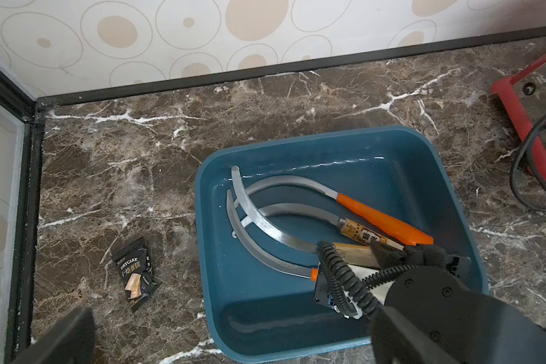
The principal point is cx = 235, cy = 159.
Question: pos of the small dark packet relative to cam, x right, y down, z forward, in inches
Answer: (-5.0, 6.1, 15.1)

